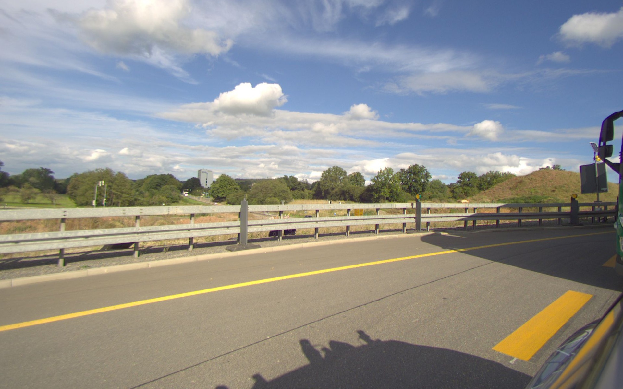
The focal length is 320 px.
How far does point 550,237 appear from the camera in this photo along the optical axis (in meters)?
11.2

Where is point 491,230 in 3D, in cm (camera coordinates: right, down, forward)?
(753, 159, 1321)

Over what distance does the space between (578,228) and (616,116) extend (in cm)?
1215

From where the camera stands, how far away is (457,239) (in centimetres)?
1064

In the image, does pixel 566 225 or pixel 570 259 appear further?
pixel 566 225

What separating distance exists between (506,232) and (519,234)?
59 centimetres

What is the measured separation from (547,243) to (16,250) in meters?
12.9

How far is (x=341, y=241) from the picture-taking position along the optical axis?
9.83 metres

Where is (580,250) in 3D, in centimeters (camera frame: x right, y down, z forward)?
(725, 152, 856)

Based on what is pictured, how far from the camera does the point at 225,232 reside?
8.06 metres

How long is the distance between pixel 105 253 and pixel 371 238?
24.4 feet

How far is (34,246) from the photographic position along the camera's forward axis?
18.5 ft

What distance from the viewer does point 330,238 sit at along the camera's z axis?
33.6 feet

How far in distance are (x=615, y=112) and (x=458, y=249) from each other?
447cm

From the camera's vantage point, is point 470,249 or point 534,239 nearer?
point 470,249

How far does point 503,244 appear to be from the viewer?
9.43 m

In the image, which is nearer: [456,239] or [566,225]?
[456,239]

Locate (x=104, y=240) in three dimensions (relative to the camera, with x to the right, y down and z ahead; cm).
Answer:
(-400, 95, 637)

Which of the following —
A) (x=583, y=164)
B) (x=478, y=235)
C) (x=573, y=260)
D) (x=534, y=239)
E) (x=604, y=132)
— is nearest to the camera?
(x=604, y=132)

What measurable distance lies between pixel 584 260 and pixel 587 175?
1508cm

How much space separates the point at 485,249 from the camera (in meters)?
8.67

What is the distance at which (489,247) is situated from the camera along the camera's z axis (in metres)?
8.89

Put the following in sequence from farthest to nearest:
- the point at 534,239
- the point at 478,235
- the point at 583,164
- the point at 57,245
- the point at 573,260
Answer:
1. the point at 583,164
2. the point at 478,235
3. the point at 534,239
4. the point at 573,260
5. the point at 57,245
